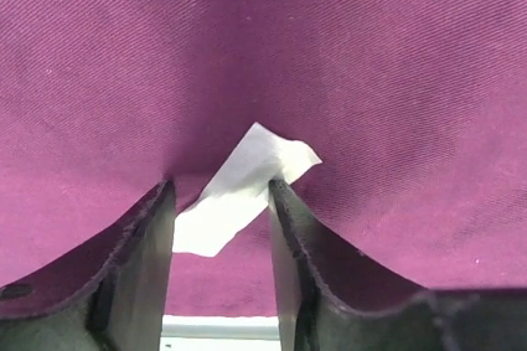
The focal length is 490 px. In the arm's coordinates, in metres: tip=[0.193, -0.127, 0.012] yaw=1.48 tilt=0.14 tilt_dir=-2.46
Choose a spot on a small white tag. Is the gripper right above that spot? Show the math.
Small white tag: at (234, 196)
Spot straight below the gripper: (223, 188)
Offset right in the picture ~ 0.003 m
Offset up in the picture ~ -0.002 m
Picture right, in the arm's axes = (cos(yaw), sin(yaw)) = (cos(1.48), sin(1.48)) = (0.091, 0.996)
Picture up, in the arm's axes = (-sin(yaw), cos(yaw)) = (-0.996, 0.091)
Move = offset right * picture right + offset up * picture up = 0.003 * (0.091, 0.996) + (-0.002) * (-0.996, 0.091) = (0.002, 0.003) m
Target = tip + move = (0.193, -0.127) + (0.002, 0.003) = (0.195, -0.124) m
Length of the move = sqrt(0.002**2 + 0.003**2) = 0.004 m
Lined up (within 0.02 m)? 0.004 < 0.02, so yes
